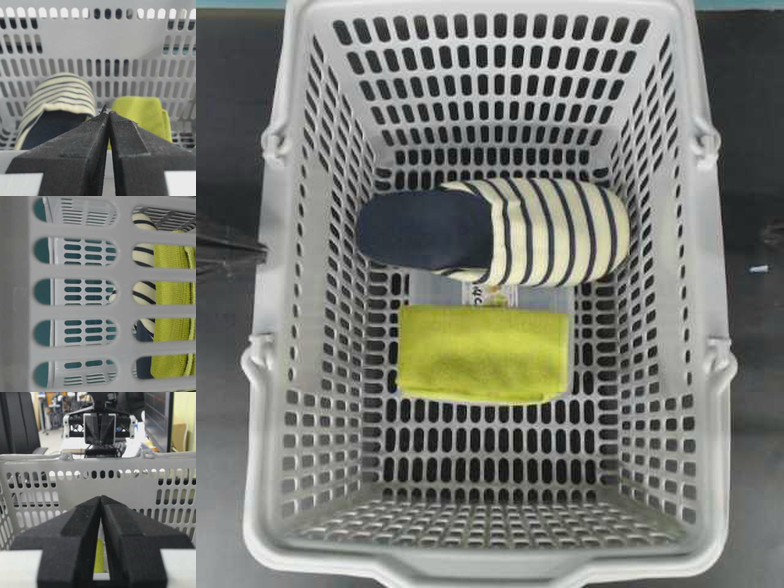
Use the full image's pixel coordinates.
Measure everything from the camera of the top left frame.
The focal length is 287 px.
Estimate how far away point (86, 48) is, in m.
0.452
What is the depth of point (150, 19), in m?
0.421
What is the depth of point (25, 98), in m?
0.507
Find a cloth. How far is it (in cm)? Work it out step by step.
Location: (144, 115)
Edges: (119, 97), (170, 123)
Size in pixels = √((170 - 119)² + (123 - 97)²) = 57 px
Real size ≈ 9.2 cm
Distance = focal length × real size / size in pixels = 287 × 9.2 / 57 = 46.3 cm
